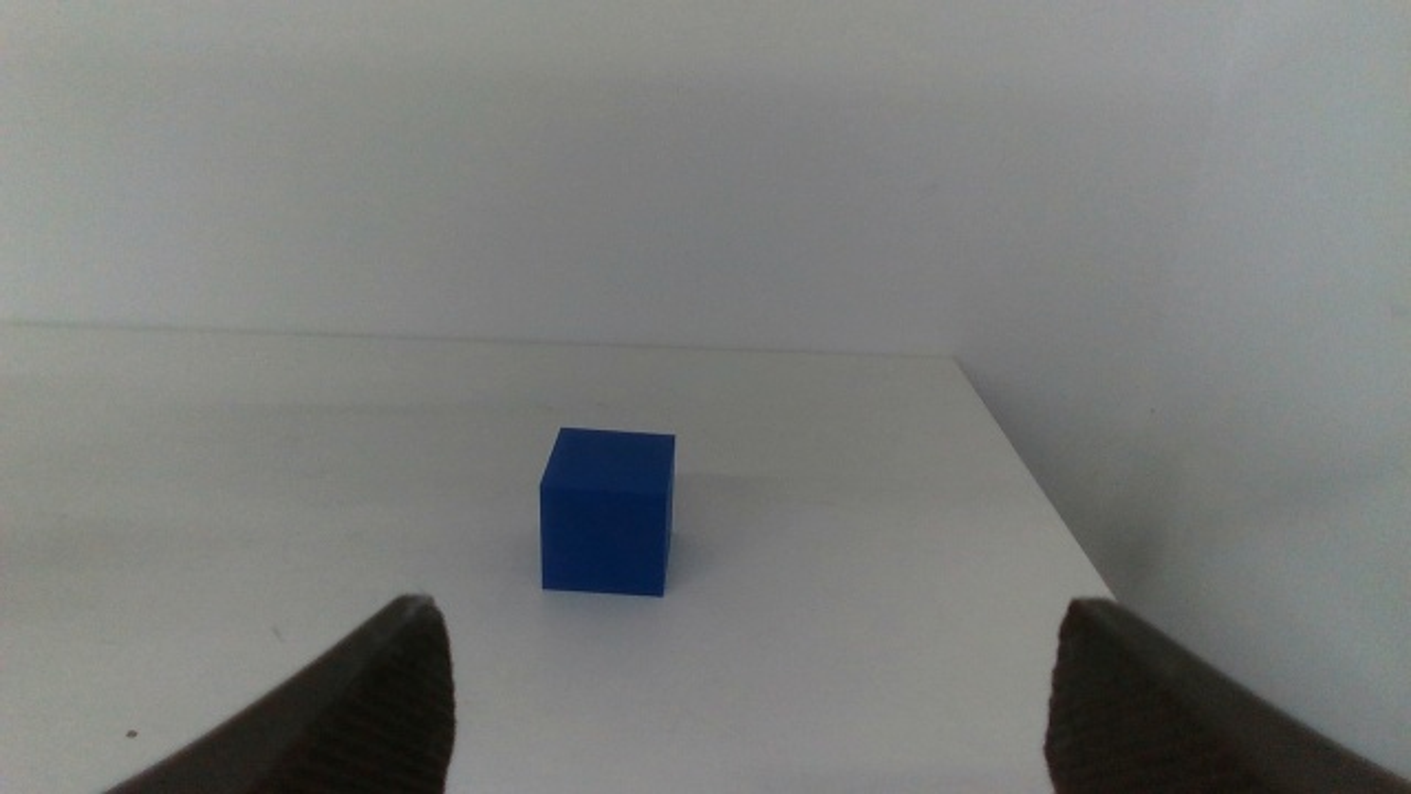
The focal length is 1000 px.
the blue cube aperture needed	0.052 metres
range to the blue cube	0.397 metres
